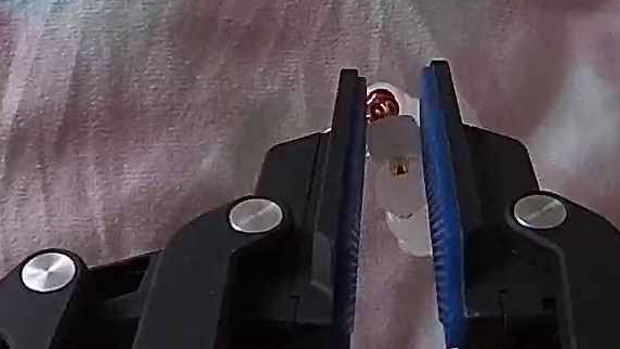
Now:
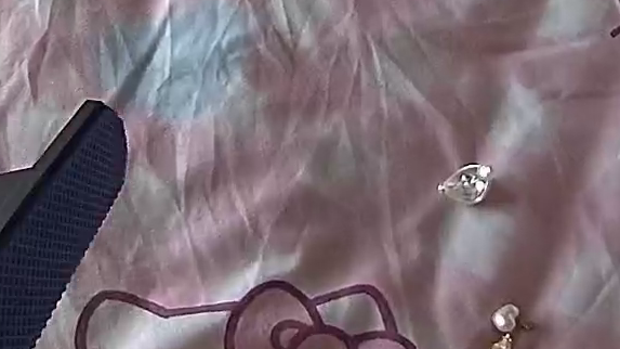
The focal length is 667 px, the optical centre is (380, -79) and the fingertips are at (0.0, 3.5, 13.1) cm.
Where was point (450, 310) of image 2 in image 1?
out of view
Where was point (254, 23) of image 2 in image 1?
out of view
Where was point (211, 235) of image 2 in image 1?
[37, 238]
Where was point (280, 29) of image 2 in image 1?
out of view
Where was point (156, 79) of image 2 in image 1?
out of view
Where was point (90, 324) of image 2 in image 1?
out of view
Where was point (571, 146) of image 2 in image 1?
out of view
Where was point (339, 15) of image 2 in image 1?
out of view
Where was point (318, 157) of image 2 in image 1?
[247, 135]
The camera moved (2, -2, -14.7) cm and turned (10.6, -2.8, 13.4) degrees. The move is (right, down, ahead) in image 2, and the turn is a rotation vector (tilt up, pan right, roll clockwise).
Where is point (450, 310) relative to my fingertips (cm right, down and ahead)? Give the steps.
Match in image 1: out of view, so can't triangulate
Depth by eye: about 25.5 cm
Right of the camera: about 3.1 cm
Down from the camera: about 17.0 cm
Offset = (right, down, depth) - fingertips = (3.1, 17.0, 25.5) - (0.0, 3.5, 13.1) = (3.1, 13.5, 12.4) cm
Is that point where the fingertips would close? no
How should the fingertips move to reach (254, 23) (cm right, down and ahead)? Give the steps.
Match in image 1: out of view, so can't triangulate
Depth by eye: about 36.3 cm
Right of the camera: about -7.0 cm
Down from the camera: about 5.7 cm
Offset = (right, down, depth) - fingertips = (-7.0, 5.7, 36.3) - (0.0, 3.5, 13.1) = (-7.0, 2.2, 23.2) cm
Is that point where the fingertips would close? no
